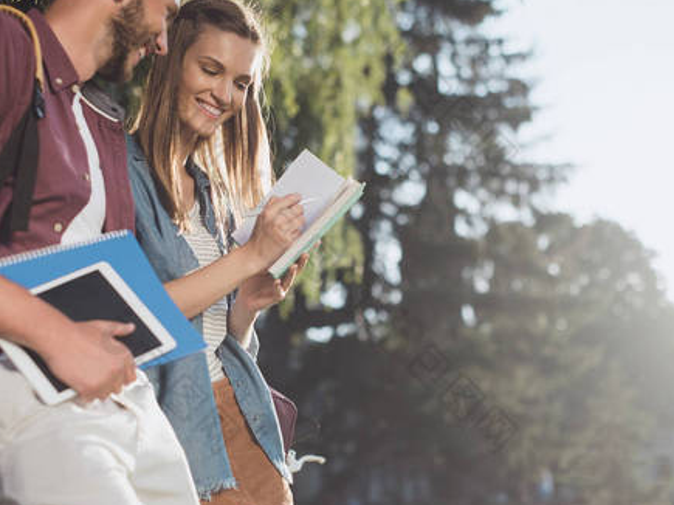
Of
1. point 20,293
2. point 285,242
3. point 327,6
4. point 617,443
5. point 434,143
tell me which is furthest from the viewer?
point 617,443

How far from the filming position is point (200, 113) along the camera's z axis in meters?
2.36

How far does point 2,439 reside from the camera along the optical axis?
1.38m

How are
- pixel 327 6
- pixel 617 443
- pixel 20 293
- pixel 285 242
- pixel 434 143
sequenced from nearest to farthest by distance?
pixel 20 293 → pixel 285 242 → pixel 327 6 → pixel 434 143 → pixel 617 443

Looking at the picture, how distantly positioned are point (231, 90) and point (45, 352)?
3.75ft

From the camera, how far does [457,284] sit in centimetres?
2129

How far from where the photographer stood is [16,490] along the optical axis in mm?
1371

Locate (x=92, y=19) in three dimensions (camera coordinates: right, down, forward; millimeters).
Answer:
(-419, -399, 1668)

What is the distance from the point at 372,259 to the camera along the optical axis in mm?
19705

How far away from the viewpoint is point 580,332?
2889cm

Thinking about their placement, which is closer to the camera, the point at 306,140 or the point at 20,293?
the point at 20,293

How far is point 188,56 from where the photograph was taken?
2.38 metres

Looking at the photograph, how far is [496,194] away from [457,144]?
5.45 feet

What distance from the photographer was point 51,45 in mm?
1583

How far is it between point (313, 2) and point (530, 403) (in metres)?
16.6

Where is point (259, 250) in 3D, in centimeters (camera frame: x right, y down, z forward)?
(-16, 0, 202)

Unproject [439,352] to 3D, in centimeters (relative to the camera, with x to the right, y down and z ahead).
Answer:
(211, 206, 2056)

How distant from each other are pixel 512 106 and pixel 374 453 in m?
8.47

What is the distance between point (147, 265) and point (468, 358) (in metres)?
20.2

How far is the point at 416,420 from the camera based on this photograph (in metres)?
22.2

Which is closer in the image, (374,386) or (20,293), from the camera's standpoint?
(20,293)

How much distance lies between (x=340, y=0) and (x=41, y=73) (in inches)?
261

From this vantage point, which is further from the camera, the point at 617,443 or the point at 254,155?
the point at 617,443
